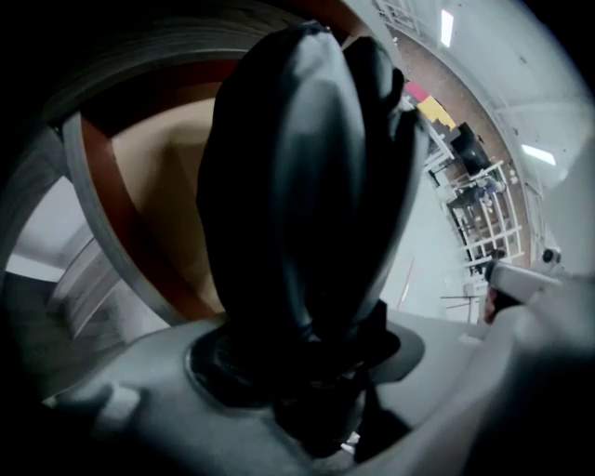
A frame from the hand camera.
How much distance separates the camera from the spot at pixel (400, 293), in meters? 1.142
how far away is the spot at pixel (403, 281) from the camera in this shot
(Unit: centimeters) 116.6
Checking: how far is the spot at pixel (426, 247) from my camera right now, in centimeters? 124.5
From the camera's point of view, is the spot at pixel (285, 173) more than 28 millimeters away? Yes.
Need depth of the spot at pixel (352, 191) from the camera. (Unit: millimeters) 60
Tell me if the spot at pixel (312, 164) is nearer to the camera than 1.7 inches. No.
